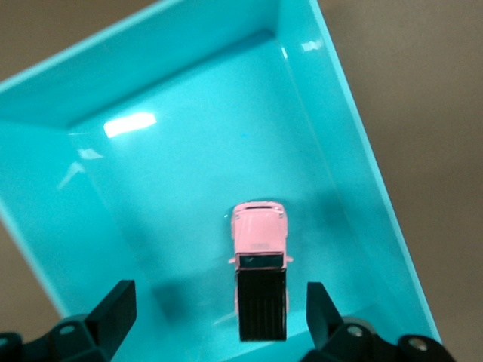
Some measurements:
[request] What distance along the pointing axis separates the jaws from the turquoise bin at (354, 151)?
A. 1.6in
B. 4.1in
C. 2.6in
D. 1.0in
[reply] A. 1.6in
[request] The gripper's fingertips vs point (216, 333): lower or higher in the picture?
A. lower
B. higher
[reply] B. higher
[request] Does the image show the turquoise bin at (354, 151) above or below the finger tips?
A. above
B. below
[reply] A. above
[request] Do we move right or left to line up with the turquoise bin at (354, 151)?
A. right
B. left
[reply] A. right
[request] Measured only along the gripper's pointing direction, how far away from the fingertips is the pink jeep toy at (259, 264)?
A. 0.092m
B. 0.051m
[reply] A. 0.092m
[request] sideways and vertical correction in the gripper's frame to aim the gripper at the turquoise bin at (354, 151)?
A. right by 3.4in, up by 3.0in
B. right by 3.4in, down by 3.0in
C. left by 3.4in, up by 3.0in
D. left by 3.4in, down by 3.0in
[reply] A. right by 3.4in, up by 3.0in
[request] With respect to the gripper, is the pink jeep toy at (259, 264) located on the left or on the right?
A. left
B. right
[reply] B. right
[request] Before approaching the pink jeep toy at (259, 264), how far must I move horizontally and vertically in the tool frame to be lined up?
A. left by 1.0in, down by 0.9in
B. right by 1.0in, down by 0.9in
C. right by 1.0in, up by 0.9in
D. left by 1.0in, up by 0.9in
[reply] B. right by 1.0in, down by 0.9in
